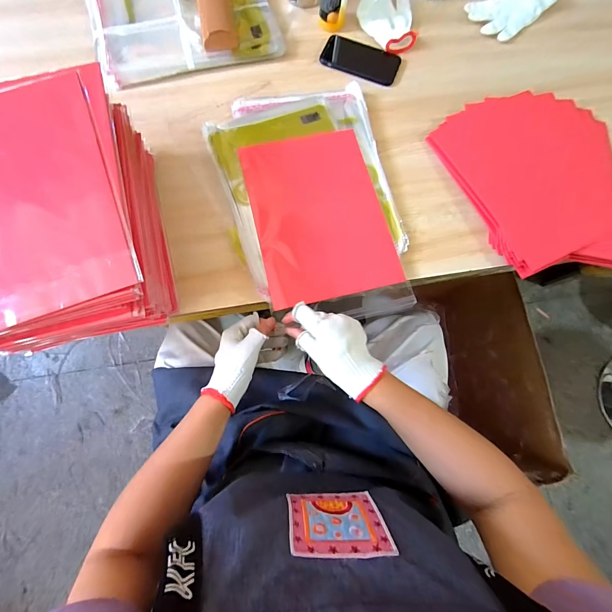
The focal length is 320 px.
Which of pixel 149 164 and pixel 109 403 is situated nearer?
pixel 149 164

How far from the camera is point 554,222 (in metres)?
0.537

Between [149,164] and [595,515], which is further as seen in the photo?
[595,515]

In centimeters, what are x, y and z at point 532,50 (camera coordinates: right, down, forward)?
(46.1, -52.8, 64.9)

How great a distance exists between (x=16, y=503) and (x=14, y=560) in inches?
6.64

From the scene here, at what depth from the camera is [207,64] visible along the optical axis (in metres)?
0.564

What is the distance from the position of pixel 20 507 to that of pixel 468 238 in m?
1.559

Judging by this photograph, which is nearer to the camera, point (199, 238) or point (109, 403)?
point (199, 238)

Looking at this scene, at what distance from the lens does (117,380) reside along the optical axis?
1.183 metres

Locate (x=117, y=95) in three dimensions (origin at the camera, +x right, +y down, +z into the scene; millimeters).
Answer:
(-336, -374, 526)

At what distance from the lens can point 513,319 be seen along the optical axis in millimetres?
918

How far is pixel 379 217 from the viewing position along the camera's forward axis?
517 mm

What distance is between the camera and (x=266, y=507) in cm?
28.2

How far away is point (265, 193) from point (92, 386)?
1099mm

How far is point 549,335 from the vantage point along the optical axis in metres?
1.347

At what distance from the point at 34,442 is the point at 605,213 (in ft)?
5.571

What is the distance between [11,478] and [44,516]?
0.189m

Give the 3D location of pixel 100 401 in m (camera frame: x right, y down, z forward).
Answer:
(-0.765, 0.349, 1.151)

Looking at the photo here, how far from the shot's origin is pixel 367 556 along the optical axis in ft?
0.808

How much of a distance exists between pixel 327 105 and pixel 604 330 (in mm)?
1551

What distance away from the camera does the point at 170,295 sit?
457mm

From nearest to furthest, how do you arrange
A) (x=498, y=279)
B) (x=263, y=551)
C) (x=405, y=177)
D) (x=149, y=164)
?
1. (x=263, y=551)
2. (x=149, y=164)
3. (x=405, y=177)
4. (x=498, y=279)

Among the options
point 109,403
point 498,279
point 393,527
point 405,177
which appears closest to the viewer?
point 393,527
